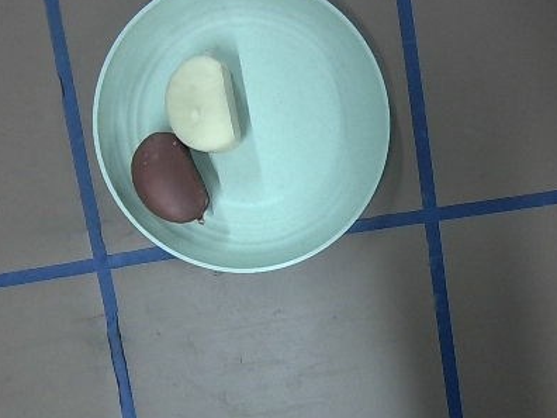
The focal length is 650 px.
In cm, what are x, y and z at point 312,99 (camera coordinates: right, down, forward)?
(2.4, -7.7, 45.8)

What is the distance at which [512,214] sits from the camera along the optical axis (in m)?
0.46

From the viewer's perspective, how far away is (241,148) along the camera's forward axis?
466 millimetres

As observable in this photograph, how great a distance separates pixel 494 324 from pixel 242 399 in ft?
0.64

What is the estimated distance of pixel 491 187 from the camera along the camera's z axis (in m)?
0.46

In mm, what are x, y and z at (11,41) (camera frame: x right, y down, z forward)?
(-186, -117, 478)

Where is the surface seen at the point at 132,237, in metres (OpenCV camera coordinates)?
(-0.105, 0.021, 0.483)

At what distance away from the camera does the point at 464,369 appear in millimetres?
469

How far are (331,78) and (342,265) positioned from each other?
133 mm

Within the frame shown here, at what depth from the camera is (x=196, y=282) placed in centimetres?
48.2

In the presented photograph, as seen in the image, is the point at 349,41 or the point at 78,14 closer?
the point at 349,41

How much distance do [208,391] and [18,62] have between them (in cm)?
27.3

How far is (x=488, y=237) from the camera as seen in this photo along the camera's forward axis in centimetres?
45.8

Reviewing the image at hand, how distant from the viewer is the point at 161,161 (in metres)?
0.43

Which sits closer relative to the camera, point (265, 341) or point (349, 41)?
point (349, 41)

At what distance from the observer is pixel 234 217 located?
0.47m

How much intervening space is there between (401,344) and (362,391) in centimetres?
4.7

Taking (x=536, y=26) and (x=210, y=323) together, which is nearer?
(x=536, y=26)

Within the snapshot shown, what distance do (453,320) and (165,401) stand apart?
223 millimetres

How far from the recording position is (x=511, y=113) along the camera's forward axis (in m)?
0.45

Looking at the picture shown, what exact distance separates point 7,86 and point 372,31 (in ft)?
0.85
